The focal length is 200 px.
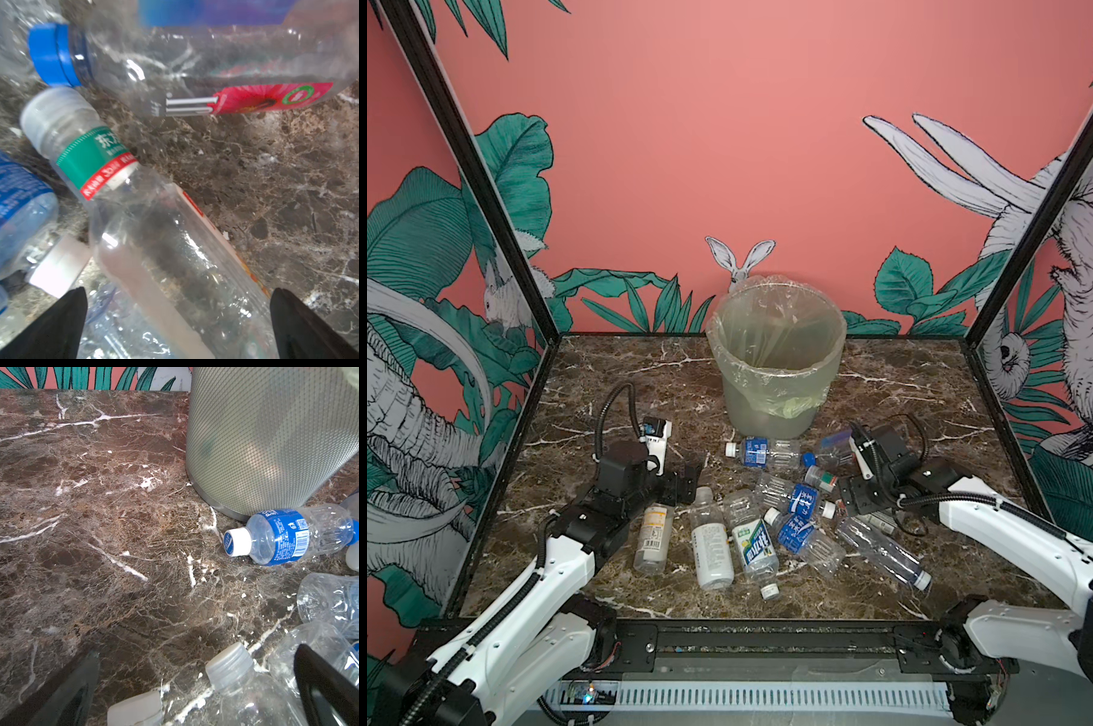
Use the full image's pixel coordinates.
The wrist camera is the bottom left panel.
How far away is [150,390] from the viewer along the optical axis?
0.424 m

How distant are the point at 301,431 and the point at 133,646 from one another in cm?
24.9

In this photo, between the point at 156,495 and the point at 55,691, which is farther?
the point at 156,495

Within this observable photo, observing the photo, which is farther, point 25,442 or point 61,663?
point 25,442

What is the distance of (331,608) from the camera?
0.190 meters

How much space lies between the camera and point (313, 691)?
3.14 inches

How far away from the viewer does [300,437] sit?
0.176m

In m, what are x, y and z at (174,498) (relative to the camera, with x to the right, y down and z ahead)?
(-0.007, -0.067, 0.301)

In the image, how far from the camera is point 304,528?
21.9 centimetres

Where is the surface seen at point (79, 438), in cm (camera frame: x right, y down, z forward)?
(-16.0, -16.3, 33.4)

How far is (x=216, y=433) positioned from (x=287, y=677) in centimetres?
25.9

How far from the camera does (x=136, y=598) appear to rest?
231 mm

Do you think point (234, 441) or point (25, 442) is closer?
point (234, 441)

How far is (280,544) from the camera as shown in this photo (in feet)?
0.702

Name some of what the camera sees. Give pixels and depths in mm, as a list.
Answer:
- pale ribbed bottle cap (227,665): 164 mm
- white-capped blue-labelled bottle (280,534): 213 mm

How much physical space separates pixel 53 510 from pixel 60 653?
160 mm

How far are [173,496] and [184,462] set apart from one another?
0.076 metres

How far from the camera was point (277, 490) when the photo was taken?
23.7cm
